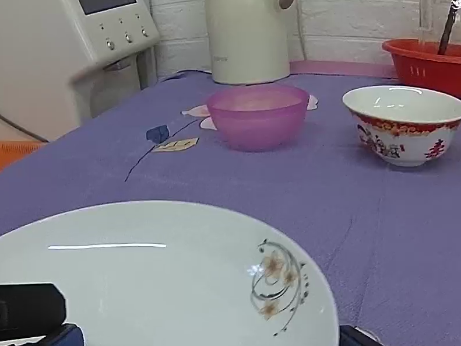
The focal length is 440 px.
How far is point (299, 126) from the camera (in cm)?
39.9
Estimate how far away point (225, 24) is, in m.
0.616
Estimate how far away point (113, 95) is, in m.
0.785
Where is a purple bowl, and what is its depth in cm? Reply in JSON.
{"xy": [259, 116], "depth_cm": 37.2}
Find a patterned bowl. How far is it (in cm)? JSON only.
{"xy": [405, 125], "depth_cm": 29.8}
